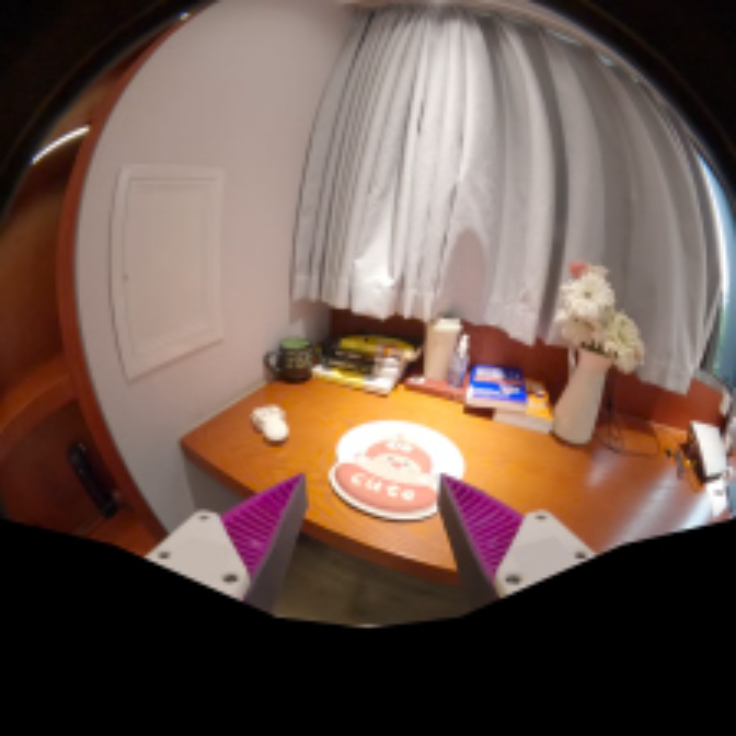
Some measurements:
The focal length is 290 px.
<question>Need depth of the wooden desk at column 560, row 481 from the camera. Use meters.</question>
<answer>0.418 meters.</answer>
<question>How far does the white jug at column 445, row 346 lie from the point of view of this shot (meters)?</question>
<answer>0.692 meters.</answer>
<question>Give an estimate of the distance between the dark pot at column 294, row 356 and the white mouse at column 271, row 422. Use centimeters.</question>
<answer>21.6 centimeters.</answer>
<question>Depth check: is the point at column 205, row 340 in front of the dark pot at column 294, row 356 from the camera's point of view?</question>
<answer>Yes.</answer>
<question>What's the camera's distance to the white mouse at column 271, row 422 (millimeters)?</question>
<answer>510 millimeters.</answer>
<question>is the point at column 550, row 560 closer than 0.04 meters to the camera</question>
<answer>No.</answer>
